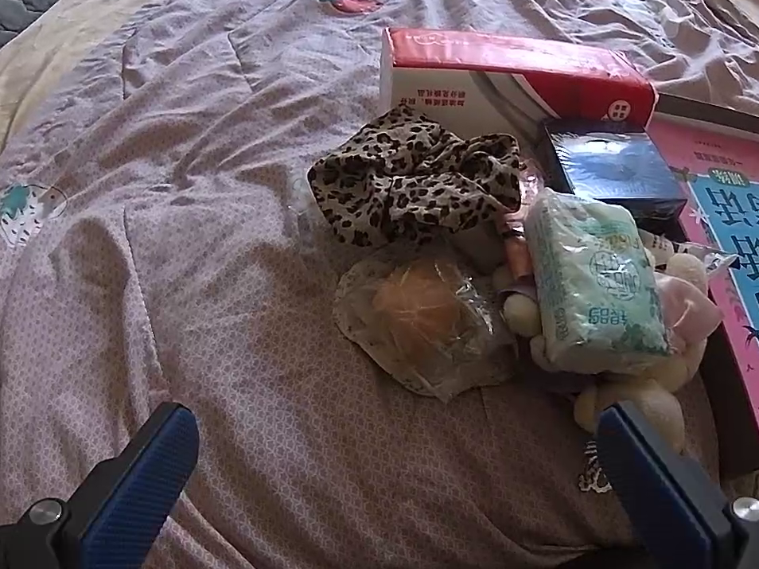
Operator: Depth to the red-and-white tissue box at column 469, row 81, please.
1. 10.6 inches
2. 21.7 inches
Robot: 1
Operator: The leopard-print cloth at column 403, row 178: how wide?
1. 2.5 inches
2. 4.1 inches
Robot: 2
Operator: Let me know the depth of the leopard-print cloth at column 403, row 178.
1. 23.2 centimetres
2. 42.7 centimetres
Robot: 1
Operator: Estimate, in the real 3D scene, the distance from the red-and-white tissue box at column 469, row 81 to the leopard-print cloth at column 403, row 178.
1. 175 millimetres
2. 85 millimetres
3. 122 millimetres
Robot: 2
